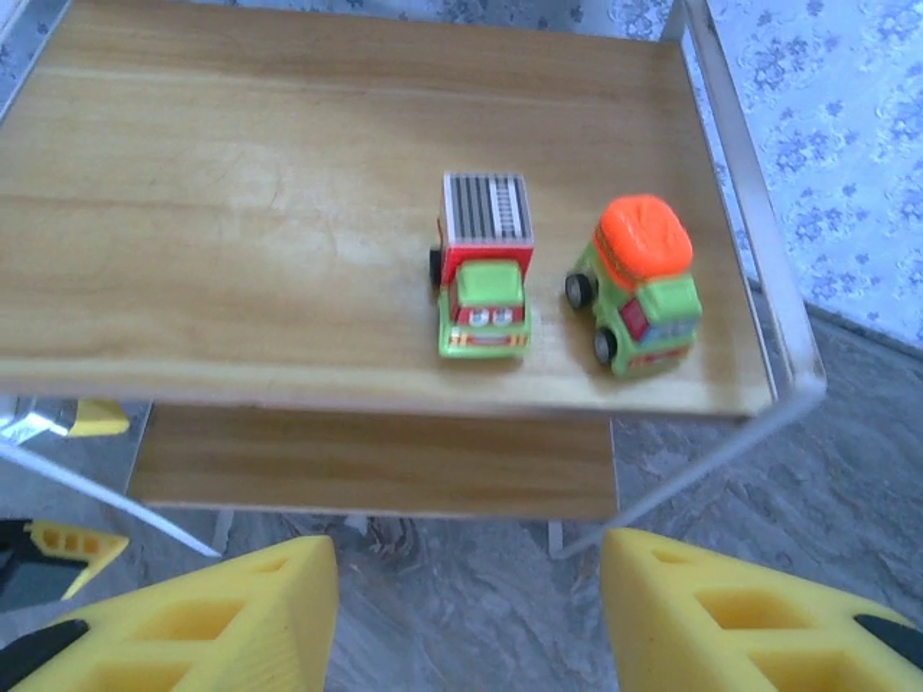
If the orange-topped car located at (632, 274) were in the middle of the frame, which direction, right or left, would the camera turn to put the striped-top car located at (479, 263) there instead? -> left
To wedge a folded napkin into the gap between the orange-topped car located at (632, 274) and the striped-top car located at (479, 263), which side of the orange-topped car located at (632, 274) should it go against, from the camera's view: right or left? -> left
